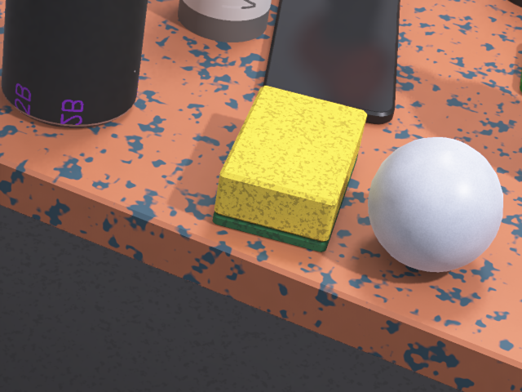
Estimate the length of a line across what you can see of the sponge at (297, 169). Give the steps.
True size ≈ 6.5 cm
Edge pixels: (230, 151), (349, 183)
Size in the image = sqrt((349 - 230)^2 + (183 - 151)^2) = 123 px
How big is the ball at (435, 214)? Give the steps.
True size ≈ 6.4 cm
Edge pixels: (435, 137), (435, 271)
Size in the image = 271 - 137 = 134 px
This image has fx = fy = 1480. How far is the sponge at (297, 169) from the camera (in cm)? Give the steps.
Distance = focal length * true size / size in the image = 1480 * 6.5 / 123 = 78.2 cm
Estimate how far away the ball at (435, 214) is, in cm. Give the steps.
Distance = focal length * true size / size in the image = 1480 * 6.4 / 134 = 70.7 cm
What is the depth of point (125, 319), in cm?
199.7
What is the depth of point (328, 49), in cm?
88.2
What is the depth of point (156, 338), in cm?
197.5
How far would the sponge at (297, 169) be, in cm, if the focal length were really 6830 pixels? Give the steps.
Distance = focal length * true size / size in the image = 6830 * 6.5 / 123 = 360.9 cm
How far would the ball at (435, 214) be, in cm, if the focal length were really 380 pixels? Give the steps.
Distance = focal length * true size / size in the image = 380 * 6.4 / 134 = 18.1 cm
